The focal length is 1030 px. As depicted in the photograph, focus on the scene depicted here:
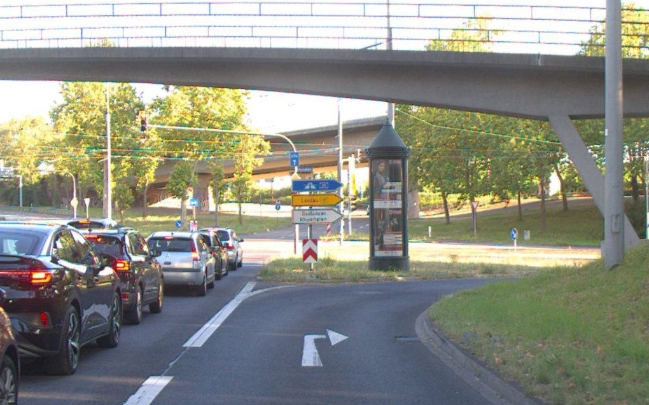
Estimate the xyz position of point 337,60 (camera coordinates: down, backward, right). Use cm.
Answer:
(-386, -2934, 37)

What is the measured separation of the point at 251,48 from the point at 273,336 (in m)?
15.5

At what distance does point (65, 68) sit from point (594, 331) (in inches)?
911

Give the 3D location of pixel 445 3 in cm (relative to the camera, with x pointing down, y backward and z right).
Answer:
(-511, -2784, 327)

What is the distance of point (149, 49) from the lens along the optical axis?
97.7 feet

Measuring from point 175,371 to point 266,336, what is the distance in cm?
403

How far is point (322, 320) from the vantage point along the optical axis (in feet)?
58.3

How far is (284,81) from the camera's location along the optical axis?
30.1 meters

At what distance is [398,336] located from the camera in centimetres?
1499

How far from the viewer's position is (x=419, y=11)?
28.0m

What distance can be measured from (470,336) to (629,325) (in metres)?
2.14

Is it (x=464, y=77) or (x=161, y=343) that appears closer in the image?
(x=161, y=343)

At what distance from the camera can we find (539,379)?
9158 mm

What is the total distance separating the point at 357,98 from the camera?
101 ft

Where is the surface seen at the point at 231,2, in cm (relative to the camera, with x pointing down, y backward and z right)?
(-541, -2930, -265)

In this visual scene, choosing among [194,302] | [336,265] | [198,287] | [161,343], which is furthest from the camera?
[336,265]

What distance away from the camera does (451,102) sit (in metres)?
29.0

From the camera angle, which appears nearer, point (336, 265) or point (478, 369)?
point (478, 369)

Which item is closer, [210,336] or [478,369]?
[478,369]

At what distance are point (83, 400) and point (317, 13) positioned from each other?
21.0 m

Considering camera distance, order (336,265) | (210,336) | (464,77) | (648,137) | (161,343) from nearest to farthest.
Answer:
(161,343)
(210,336)
(464,77)
(336,265)
(648,137)

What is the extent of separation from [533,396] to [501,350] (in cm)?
249

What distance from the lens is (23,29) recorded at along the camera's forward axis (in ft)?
115
